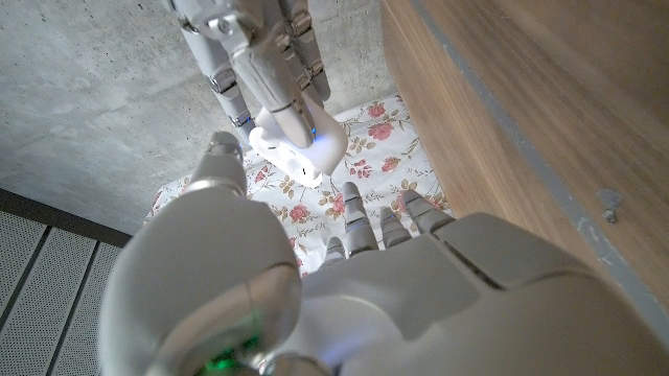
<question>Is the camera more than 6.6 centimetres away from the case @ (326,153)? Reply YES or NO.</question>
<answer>YES</answer>
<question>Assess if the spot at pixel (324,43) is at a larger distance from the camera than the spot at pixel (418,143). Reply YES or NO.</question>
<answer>YES</answer>
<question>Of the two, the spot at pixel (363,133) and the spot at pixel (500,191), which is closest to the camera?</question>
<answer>spot at pixel (500,191)</answer>
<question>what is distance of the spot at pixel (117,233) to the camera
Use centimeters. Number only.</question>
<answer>127.6</answer>
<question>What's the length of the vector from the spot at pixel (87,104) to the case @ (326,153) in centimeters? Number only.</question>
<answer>95.3</answer>
